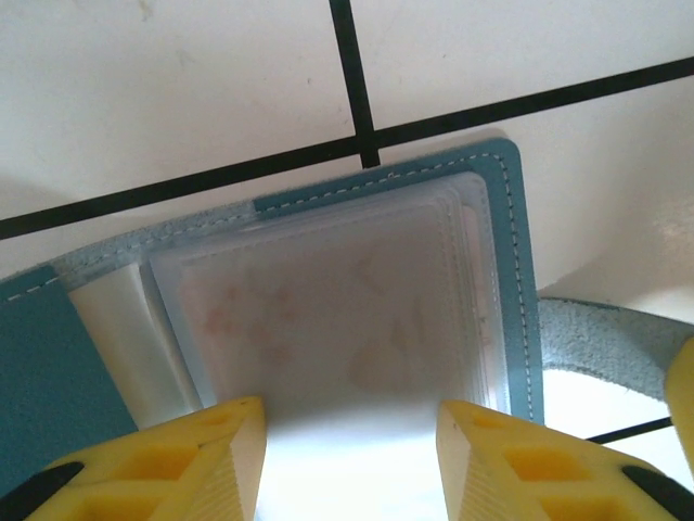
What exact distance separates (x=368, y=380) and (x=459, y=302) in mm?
27

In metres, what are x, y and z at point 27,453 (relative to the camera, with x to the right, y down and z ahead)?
(-0.063, 0.038, 0.085)

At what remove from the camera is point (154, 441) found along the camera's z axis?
2.79 inches

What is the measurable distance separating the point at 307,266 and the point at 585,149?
0.068 metres

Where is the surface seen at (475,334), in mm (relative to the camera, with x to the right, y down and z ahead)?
(31, 17, 101)

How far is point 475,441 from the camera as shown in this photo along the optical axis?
70mm

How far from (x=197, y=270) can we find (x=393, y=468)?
7.1cm

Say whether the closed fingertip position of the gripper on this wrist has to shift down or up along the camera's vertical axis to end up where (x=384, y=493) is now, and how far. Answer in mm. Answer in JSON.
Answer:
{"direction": "down", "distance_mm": 28}

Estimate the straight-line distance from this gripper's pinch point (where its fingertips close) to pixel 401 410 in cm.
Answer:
1.4

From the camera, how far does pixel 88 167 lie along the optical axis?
0.086m

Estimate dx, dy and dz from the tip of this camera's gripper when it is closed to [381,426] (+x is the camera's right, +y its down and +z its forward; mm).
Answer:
(7, 5, 9)

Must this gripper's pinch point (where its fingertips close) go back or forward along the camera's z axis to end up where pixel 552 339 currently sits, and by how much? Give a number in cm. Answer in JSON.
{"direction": "forward", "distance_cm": 1.8}

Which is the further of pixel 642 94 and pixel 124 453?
pixel 642 94

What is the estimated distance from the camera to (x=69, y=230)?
0.296 ft

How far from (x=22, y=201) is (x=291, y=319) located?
0.198 feet

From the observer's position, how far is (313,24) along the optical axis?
8.2 cm

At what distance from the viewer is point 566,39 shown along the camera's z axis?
3.47 inches

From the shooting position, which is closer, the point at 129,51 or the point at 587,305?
the point at 129,51

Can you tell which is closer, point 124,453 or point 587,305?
point 124,453

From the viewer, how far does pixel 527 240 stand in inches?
3.89

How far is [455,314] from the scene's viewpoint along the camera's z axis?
3.83 inches

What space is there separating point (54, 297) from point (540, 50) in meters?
0.113

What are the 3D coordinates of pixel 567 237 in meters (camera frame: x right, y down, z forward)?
(0.054, -0.006, 0.104)

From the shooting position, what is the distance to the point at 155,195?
9.0cm

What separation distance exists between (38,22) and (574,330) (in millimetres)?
133
